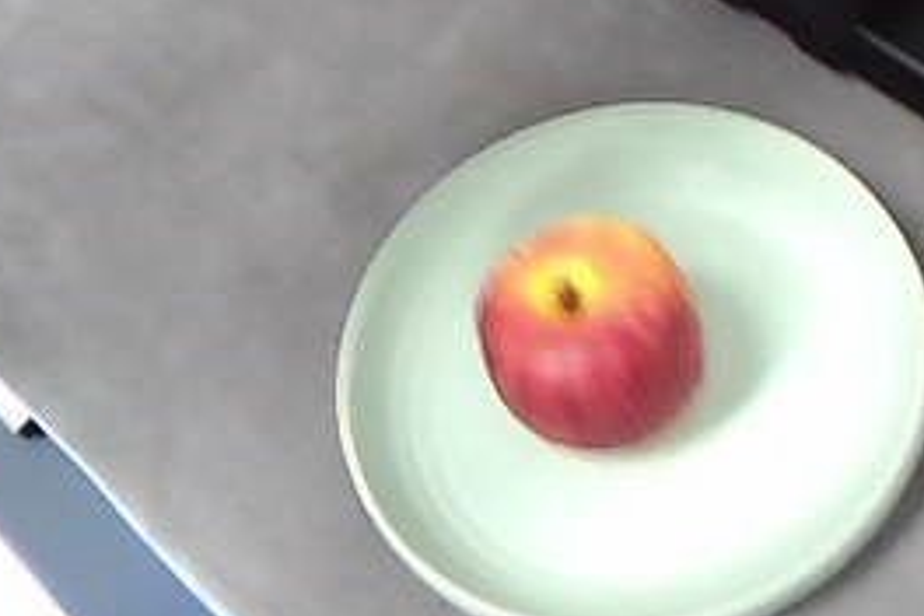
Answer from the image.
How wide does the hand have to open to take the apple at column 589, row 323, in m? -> About 0.068 m.
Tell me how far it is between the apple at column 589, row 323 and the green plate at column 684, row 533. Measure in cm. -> My estimate is 8.3 cm.
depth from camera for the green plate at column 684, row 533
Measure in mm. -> I'd estimate 520 mm.
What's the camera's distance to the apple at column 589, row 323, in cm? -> About 48.2 cm from the camera.
